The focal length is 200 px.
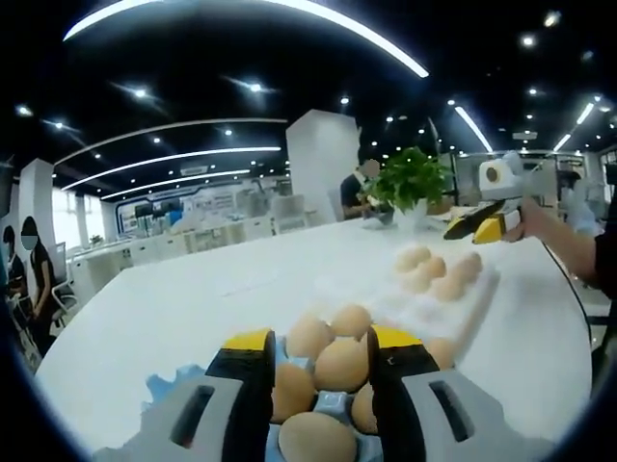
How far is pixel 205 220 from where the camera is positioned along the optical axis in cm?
282.6

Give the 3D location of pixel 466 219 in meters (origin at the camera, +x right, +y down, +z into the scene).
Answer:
(0.216, -0.021, 0.238)

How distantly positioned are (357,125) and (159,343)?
14.536 ft

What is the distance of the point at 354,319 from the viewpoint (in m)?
0.184

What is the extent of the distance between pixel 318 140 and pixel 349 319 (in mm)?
3507

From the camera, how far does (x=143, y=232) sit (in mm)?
3973

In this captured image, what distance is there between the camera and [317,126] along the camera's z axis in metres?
3.216

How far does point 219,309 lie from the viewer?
31.5 centimetres

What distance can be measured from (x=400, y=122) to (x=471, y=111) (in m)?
1.780

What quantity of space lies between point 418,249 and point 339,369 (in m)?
0.273

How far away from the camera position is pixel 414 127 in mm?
4053

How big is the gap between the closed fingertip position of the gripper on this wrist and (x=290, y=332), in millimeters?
62

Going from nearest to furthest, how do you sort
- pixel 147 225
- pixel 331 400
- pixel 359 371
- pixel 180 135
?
pixel 331 400 < pixel 359 371 < pixel 180 135 < pixel 147 225

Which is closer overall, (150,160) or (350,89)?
(350,89)

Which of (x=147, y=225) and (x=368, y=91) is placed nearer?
(x=368, y=91)

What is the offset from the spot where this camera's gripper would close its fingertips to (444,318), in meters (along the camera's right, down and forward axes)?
(0.136, 0.037, 0.045)

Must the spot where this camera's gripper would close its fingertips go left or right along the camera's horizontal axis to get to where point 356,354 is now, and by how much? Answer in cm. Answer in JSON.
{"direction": "right", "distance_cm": 3.1}

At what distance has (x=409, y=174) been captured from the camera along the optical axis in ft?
2.266

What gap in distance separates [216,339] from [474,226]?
40.6 centimetres

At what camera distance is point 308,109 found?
3479mm

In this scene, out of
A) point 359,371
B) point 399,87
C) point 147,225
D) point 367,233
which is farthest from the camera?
point 147,225

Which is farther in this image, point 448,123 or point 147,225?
point 147,225

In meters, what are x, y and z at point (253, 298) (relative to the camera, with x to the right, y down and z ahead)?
(-0.119, 0.120, 0.354)

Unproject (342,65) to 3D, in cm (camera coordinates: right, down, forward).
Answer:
(39.2, -255.2, 229.2)

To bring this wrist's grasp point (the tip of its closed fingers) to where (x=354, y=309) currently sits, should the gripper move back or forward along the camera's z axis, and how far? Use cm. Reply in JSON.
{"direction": "forward", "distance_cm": 6.9}

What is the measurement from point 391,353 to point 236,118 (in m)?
4.308

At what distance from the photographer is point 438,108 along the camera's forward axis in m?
3.100
